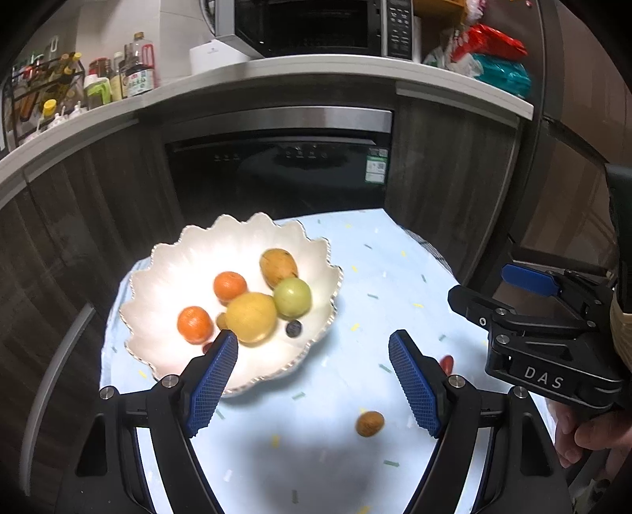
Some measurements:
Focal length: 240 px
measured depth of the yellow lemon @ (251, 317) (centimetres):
24.8
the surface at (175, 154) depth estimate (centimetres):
53.0
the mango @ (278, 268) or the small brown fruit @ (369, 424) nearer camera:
small brown fruit
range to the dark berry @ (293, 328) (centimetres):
27.5
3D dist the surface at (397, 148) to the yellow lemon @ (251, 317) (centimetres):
45.4
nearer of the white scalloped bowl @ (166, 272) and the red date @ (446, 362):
red date
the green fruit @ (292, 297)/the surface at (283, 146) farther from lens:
surface at (283, 146)
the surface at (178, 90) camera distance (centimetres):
38.6
